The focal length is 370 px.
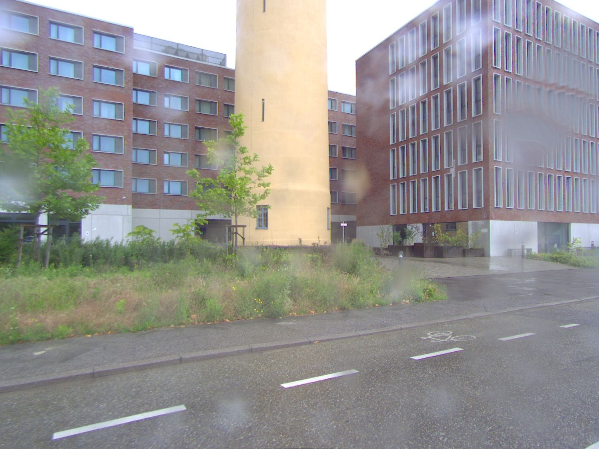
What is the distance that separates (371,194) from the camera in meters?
39.0

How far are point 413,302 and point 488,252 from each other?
20695 millimetres

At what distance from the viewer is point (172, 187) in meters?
40.5

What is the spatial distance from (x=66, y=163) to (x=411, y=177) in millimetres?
27936

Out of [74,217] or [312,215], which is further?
[312,215]

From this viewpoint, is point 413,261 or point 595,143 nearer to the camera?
point 413,261

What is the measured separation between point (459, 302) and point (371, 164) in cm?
3144

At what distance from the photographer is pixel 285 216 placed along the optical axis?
29724 mm

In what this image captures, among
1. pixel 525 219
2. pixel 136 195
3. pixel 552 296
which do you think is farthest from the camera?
pixel 136 195

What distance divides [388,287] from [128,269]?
830 centimetres

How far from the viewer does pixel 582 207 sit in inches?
1310

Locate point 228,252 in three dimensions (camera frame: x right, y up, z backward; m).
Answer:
(-2.68, -1.02, -14.07)

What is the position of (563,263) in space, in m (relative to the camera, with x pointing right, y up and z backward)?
(15.73, -2.23, -21.69)

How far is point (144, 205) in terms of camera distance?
3873 centimetres

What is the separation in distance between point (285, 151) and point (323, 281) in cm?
2241

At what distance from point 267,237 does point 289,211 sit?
8.65 ft

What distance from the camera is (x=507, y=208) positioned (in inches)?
1105

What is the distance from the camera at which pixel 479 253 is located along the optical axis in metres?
27.0

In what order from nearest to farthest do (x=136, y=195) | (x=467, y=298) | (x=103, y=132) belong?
(x=467, y=298) → (x=103, y=132) → (x=136, y=195)

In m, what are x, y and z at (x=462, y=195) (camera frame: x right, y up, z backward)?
(13.31, 2.23, -29.89)

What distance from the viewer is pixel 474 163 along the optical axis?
28.1m

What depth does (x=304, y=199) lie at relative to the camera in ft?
99.3

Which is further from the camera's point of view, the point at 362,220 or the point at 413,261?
the point at 362,220
